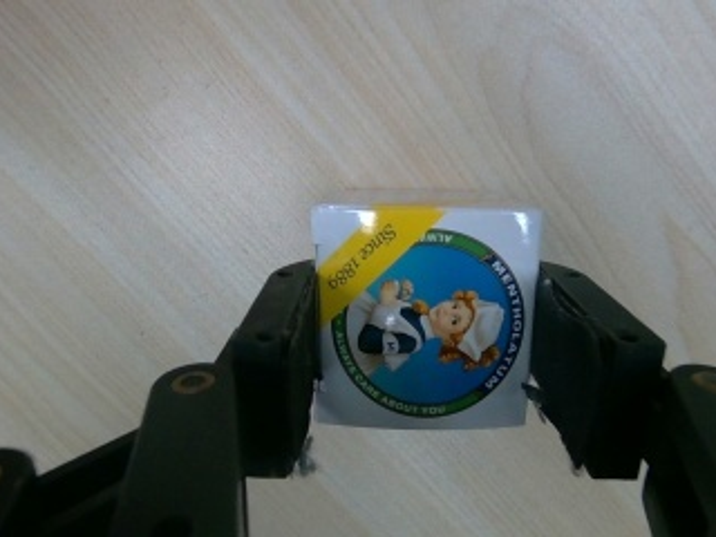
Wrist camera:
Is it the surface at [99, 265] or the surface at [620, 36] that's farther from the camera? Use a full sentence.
As for the surface at [99, 265] and the surface at [620, 36], the farther away is the surface at [99, 265].

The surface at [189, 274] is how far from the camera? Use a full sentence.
The surface at [189, 274] has a depth from the camera of 16.2cm.

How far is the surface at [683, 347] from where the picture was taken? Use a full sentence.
The surface at [683, 347] appears at a camera distance of 15.9cm.

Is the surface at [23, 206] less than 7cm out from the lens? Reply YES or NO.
NO

